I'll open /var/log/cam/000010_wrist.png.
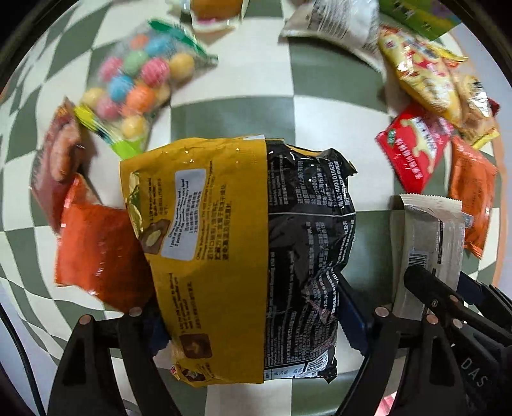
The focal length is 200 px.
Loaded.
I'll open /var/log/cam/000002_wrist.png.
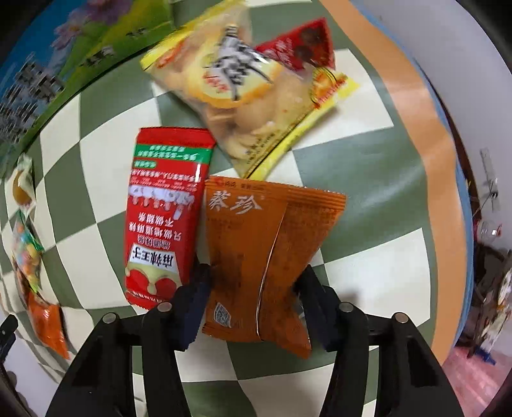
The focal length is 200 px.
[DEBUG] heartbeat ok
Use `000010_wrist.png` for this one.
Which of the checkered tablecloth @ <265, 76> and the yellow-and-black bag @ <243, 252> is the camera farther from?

the checkered tablecloth

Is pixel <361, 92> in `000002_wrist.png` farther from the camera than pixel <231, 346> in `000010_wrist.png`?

yes

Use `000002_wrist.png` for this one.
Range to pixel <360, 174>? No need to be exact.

10cm

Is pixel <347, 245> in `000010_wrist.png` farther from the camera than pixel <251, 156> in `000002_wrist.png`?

no

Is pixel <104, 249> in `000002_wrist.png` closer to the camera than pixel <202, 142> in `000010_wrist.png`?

no

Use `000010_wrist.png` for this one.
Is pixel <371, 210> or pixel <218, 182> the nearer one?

pixel <218, 182>

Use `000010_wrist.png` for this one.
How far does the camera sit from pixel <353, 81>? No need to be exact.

11cm

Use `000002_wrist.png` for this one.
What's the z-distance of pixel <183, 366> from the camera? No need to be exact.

12cm

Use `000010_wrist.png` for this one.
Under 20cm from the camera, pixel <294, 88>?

yes

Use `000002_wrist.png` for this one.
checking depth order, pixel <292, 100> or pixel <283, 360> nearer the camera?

pixel <292, 100>

